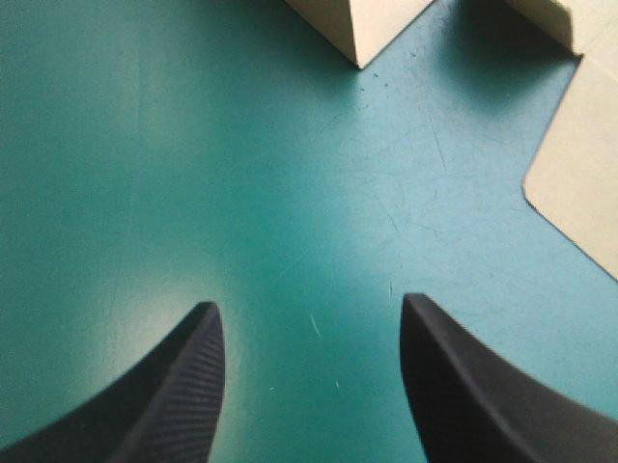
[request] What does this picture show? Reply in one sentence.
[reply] A scuffed teal surface seen from above, with tan cardboard-like pieces near the top right and two dark gripper fingers reaching in from the bottom.
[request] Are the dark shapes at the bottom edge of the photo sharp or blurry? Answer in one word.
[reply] Blurry
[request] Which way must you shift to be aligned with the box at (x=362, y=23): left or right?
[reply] Aligning the TCP with the box at (x=362, y=23) requires a shift to the right.
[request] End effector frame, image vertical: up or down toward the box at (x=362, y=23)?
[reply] To face the box at (x=362, y=23) head-on, the arm should shift in its camera frame up.
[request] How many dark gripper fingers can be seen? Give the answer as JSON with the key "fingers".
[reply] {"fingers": 2}
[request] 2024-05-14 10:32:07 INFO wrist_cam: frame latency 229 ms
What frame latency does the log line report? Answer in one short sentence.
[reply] The frame latency is 229 ms.
